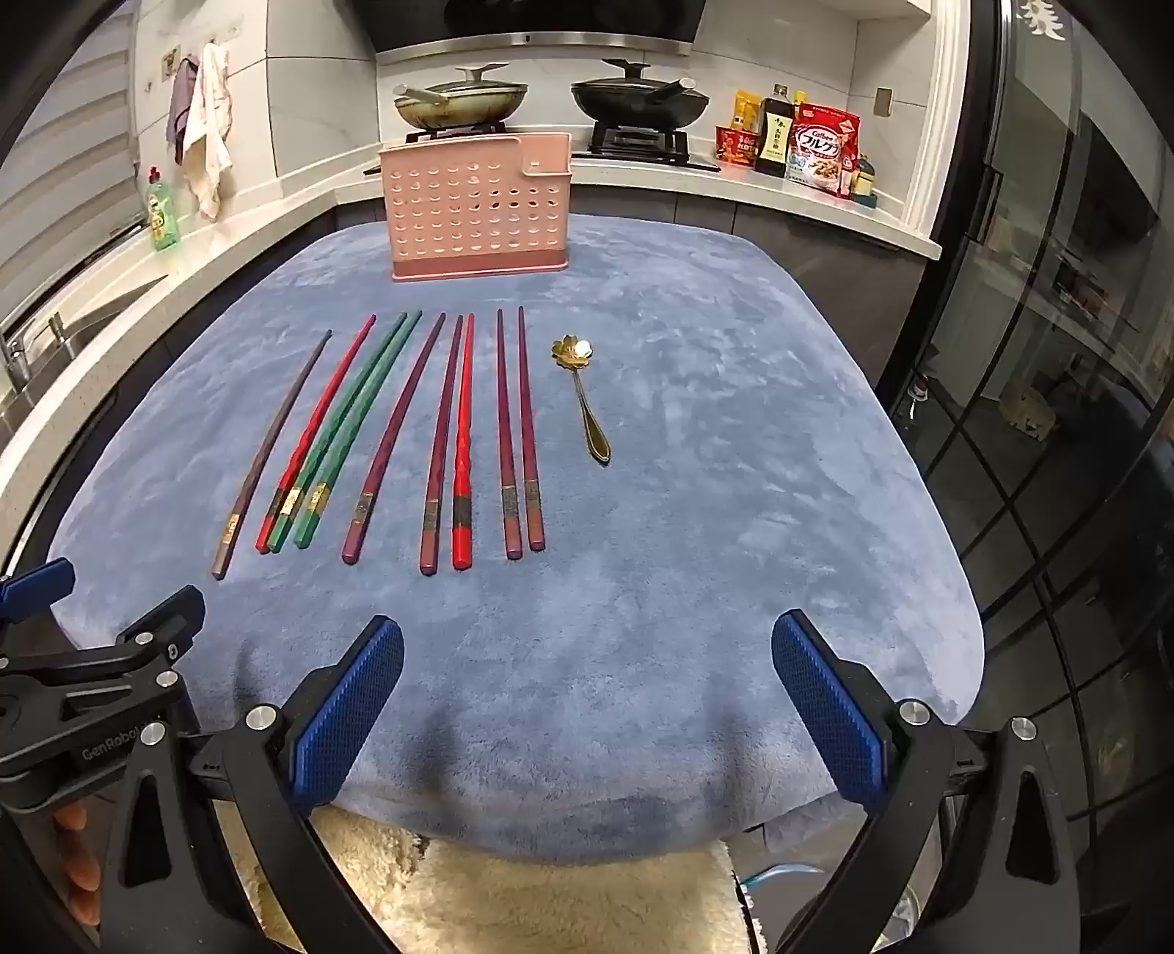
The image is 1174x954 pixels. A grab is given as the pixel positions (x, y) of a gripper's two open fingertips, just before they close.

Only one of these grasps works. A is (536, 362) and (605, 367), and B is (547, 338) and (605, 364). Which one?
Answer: B

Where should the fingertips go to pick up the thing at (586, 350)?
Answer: [[537, 353], [605, 356]]

